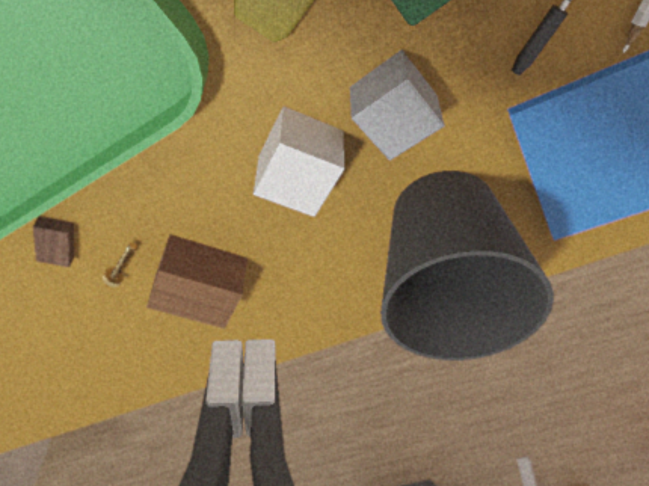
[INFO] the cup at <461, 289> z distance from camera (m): 0.377
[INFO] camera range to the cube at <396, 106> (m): 0.292
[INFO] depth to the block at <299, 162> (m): 0.310
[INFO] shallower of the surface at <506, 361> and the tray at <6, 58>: tray at <6, 58>
